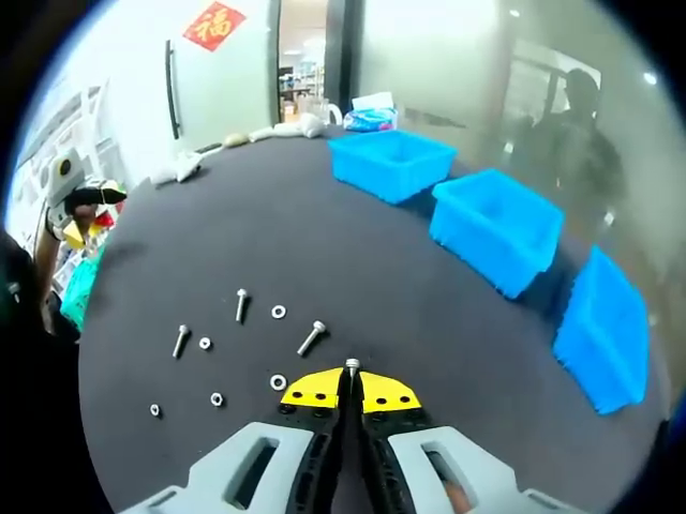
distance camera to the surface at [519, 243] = 14.0 cm
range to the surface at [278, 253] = 19.2 cm
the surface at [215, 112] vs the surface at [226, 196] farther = the surface at [215, 112]
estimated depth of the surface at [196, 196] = 26.9 cm
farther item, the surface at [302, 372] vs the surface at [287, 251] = the surface at [287, 251]
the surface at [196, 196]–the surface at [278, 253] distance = 20.7 cm
